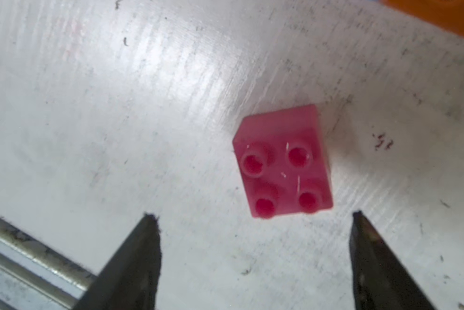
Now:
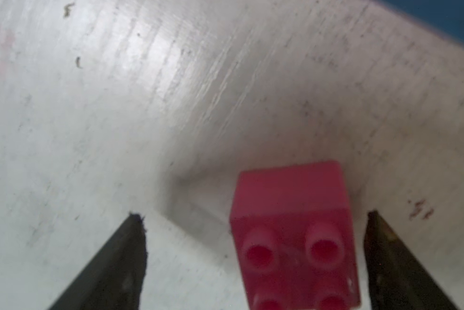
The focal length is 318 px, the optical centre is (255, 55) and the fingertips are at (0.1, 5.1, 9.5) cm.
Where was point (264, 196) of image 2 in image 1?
[258, 127]
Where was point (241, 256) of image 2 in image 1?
[240, 165]
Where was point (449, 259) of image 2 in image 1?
[412, 183]
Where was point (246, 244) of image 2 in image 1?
[244, 155]
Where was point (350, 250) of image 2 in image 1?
[318, 159]
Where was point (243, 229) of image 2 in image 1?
[242, 148]
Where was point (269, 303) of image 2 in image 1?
[262, 201]
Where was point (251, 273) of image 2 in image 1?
[248, 177]
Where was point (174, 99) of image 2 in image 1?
[192, 64]
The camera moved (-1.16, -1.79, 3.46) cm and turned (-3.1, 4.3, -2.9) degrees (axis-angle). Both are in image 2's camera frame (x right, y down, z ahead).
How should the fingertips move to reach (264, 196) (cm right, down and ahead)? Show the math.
Same point in image 1: (258, 127)
Lens distortion: small
Corrected for the turn = (258, 127) rotated by (3.1, -4.3, 2.9) degrees = (231, 109)
Parallax in y = 109 - 196 = -87 px
Pixels from centre = 109 - 55 = 54 px
Depth = (focal length * move down - pixels from centre * move ahead) / parallax = (318 * (-1.79) - 54 * 3.46) / (-87) = (-569.22 - 186.84) / (-87) = -756.06 / (-87) = 8.7 cm
Right of the camera ≈ 0.2 cm
Down from the camera ≈ 3.6 cm
From the fingertips = (right, down, depth) - fingertips = (0.2, 3.6, 8.7) - (0.1, 5.1, 9.5) = (0.1, -1.5, -0.8) cm
Is that point where the fingertips would close? maybe
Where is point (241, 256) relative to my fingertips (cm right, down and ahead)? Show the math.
Same point in image 1: (240, 165)
Lens distortion: small
Corrected for the turn = (240, 165) rotated by (3.1, -4.3, 2.9) degrees = (211, 145)
Parallax in y = 145 - 256 = -111 px
Pixels from centre = 145 - 55 = 90 px
Depth = (focal length * move down - pixels from centre * move ahead) / parallax = (318 * (-1.79) - 90 * 3.46) / (-111) = (-569.22 - 311.4) / (-111) = -880.62 / (-111) = 7.9 cm
Right of the camera ≈ -0.3 cm
Down from the camera ≈ 4.7 cm
From the fingertips = (right, down, depth) - fingertips = (-0.3, 4.7, 7.9) - (0.1, 5.1, 9.5) = (-0.4, -0.4, -1.6) cm
Is that point where the fingertips would close? maybe
